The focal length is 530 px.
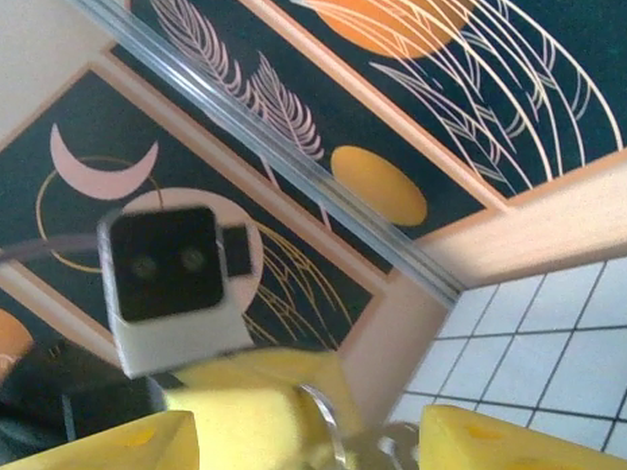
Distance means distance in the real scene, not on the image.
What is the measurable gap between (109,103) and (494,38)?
61.2cm

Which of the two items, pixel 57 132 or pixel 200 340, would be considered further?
pixel 57 132

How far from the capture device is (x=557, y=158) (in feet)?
1.913

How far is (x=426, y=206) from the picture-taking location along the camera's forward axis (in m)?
0.814

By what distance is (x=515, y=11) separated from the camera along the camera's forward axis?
473 millimetres

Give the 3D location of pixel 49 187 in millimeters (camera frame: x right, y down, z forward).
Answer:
(-406, -72, 801)

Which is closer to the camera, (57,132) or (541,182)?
(541,182)

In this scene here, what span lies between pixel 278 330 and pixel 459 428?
2.610 ft

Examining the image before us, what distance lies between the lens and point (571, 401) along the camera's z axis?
521 mm

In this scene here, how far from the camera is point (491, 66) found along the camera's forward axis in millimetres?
536

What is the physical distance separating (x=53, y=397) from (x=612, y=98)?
50.2 centimetres

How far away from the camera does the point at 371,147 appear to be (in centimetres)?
77.3

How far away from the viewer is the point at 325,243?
0.918 metres

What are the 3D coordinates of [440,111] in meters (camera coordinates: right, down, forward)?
(0.148, -0.146, 0.630)

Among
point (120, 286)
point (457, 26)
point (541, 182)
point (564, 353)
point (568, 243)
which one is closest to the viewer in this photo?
point (120, 286)

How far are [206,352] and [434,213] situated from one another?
65.9 centimetres

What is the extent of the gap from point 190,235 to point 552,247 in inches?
24.49

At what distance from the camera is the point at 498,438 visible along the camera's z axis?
0.076 m

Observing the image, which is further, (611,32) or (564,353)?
(564,353)

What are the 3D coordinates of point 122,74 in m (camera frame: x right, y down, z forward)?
(-0.318, -0.266, 0.872)

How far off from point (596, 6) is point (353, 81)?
30.3 centimetres

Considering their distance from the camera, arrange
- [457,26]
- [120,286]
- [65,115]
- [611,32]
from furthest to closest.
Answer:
[65,115] > [457,26] > [611,32] > [120,286]

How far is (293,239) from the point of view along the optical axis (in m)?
0.903
